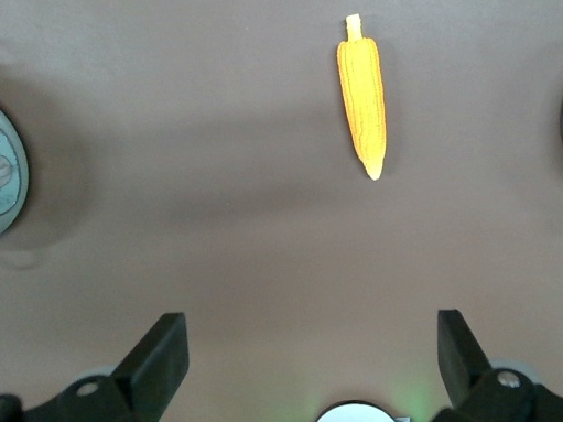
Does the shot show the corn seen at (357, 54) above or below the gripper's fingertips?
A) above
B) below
A) above
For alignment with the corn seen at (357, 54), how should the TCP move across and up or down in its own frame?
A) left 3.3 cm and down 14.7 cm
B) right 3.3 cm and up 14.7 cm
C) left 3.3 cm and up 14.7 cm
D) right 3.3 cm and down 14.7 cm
B) right 3.3 cm and up 14.7 cm
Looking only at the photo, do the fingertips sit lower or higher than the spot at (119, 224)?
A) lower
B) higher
A) lower
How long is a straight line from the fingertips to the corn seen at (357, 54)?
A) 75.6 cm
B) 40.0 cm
B) 40.0 cm
